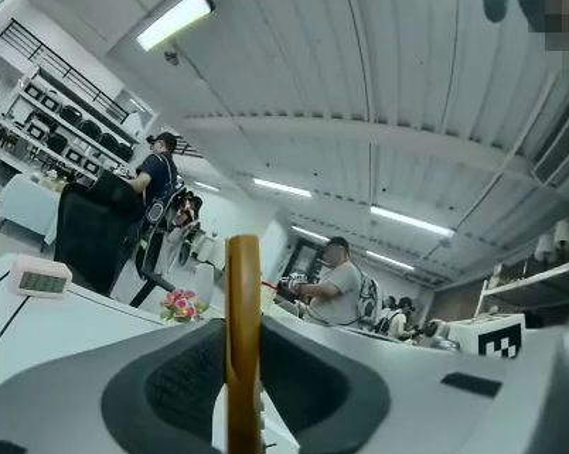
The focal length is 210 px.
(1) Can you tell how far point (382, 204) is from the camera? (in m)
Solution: Maybe 3.815 metres.
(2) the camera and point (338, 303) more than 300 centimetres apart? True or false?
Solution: false
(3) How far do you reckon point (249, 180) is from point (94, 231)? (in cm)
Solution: Estimated: 439.4 centimetres.
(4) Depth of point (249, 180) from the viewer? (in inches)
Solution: Looks like 198.5 inches.
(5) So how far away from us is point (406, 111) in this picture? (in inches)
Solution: Close to 74.0 inches.
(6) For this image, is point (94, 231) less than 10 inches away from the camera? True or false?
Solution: false
